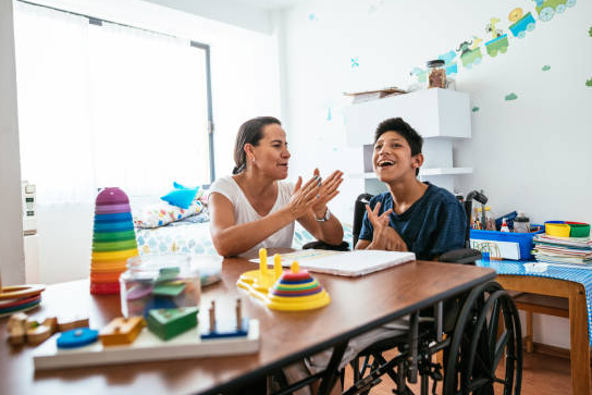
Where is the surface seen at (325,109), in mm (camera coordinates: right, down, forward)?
(253, -749, 3746)

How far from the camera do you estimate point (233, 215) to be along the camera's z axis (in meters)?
1.75

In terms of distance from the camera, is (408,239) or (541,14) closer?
(408,239)

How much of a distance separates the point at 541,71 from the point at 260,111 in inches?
97.2

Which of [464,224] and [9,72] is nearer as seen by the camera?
[464,224]

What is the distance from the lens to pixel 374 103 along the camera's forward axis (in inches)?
111

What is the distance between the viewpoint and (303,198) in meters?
1.53

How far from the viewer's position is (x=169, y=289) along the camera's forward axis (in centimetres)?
74

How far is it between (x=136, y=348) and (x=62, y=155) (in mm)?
3318

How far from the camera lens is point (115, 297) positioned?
98 cm

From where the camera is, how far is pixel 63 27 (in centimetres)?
349

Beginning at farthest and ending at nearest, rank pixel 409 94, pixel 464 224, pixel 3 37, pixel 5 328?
pixel 409 94
pixel 3 37
pixel 464 224
pixel 5 328

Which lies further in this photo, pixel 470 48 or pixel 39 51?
pixel 39 51

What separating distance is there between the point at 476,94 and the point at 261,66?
6.99 feet

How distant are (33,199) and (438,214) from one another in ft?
7.49

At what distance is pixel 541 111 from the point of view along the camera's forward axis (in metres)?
2.49

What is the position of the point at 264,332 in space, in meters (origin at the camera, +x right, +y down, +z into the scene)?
(-0.05, 0.22, 0.71)

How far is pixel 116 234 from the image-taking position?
3.29 ft

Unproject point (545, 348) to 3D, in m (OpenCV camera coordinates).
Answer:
(1.39, 0.84, 2.51)

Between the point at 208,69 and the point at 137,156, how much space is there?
52.5 inches

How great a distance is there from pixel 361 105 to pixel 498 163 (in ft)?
2.99

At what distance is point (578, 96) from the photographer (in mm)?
2357

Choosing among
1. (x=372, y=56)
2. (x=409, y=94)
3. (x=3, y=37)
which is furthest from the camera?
(x=372, y=56)
